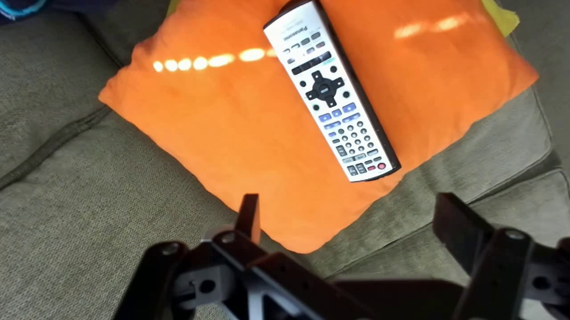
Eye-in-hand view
- Let me know the depth of the grey remote at [327, 90]. Measure in inches. No need to be exact. Number only.
= 12
- Hey, which is nearer the camera, the surface at [237, 26] or the surface at [455, 301]?
= surface at [455, 301]
- Are the camera and the surface at [318, 172] more than 9 inches apart? Write 1 for yes and 0 for no.
= 1
- Judging from the image, how far is the surface at [318, 172] from the grey remote at [327, 90], in inches? No need to be exact. Number only.
= 5
- Which of the surface at [364, 282] or the surface at [318, 198] is the shorter distance from the camera?
= surface at [364, 282]
- What depth does the camera see the surface at [26, 286] at, in inches? No need to be exact. Number only.
= 14
- what depth is the surface at [365, 102] at
Measure in inches. No need to be exact. Number only.
= 13
